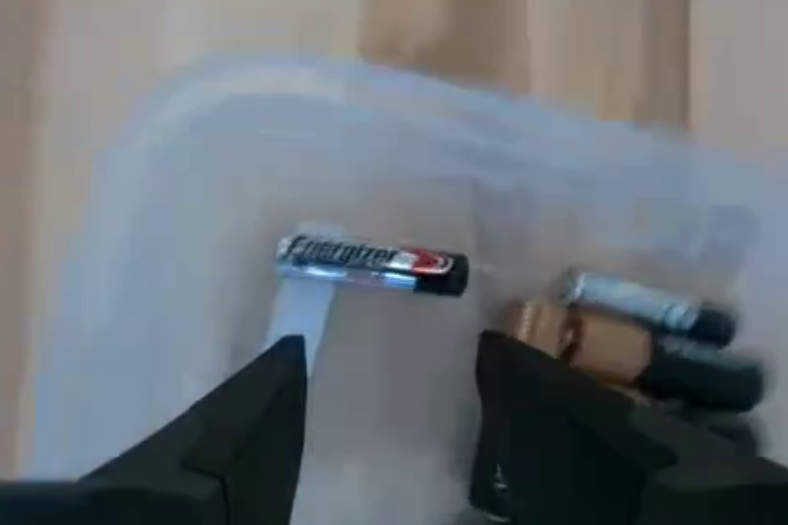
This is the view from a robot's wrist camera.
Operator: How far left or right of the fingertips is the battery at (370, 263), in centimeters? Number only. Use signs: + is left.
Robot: 0.4
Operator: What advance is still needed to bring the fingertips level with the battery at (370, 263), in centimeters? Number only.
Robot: 2.3
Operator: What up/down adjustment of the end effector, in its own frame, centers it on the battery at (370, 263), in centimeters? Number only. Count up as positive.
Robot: 1.3
